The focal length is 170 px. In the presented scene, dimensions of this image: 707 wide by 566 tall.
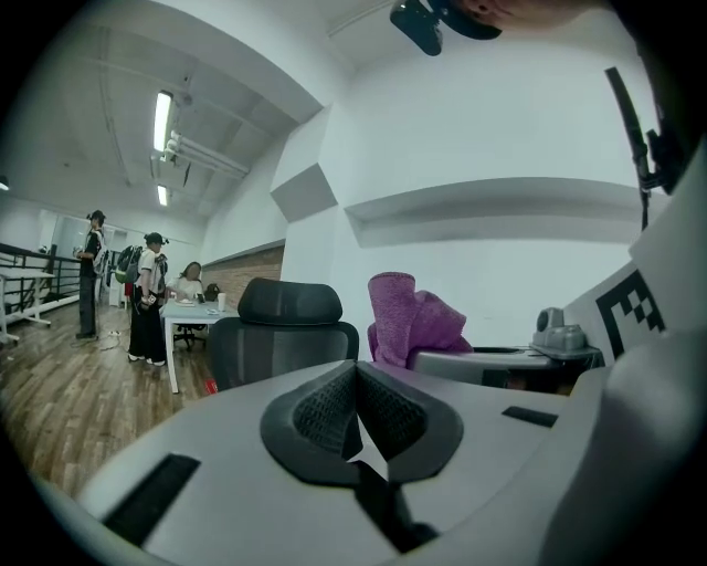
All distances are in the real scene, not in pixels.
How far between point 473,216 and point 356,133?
79.1 cm

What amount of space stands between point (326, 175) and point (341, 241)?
0.309 meters

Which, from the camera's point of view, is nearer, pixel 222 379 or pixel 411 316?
pixel 411 316

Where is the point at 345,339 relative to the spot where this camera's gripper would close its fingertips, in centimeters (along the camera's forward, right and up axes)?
(55.7, -4.0, -19.3)

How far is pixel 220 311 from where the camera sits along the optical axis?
169.7 centimetres

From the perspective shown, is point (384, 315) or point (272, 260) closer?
point (384, 315)

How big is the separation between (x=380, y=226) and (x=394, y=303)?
2.477ft

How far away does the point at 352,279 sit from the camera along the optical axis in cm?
82.5

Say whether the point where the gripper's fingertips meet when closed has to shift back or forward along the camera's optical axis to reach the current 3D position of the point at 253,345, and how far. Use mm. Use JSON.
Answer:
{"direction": "forward", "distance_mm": 363}

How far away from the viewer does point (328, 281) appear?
70.5 cm

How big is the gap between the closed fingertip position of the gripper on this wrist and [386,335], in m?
0.034

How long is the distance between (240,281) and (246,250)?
582 millimetres

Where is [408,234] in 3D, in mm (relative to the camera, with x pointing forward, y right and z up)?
(733, 256, 213)

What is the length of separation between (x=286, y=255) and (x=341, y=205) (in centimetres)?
44.1

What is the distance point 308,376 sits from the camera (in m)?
0.080

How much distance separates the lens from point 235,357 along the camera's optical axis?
426mm

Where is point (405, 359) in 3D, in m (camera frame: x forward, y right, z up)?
(0.128, 0.044, -0.066)

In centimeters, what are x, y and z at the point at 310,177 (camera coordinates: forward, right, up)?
(68.4, -19.3, 47.9)

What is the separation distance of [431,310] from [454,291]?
0.575 m

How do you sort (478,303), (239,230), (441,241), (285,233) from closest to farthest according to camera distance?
(478,303)
(441,241)
(285,233)
(239,230)

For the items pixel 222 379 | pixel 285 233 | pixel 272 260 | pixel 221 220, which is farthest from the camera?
pixel 221 220

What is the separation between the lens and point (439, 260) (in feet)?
2.117

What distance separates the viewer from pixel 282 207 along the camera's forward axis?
0.900 metres

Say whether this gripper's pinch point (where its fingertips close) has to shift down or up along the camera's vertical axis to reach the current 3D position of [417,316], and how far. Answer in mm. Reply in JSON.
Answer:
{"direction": "up", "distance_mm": 24}

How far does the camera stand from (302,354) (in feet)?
1.806

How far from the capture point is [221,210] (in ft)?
8.885

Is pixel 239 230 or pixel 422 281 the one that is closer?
pixel 422 281
